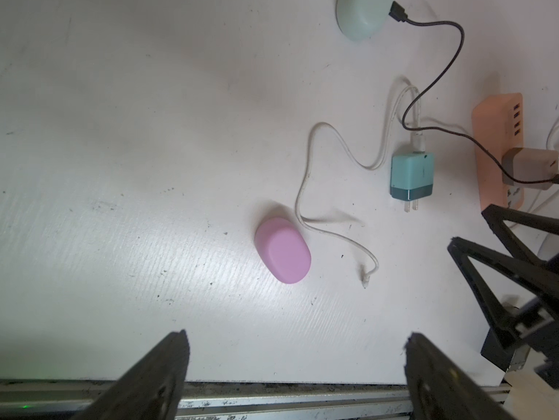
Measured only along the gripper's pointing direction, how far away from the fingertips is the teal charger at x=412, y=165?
Roughly 7.1 inches ahead of the tips.
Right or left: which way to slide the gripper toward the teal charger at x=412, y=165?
Confirmed: right.
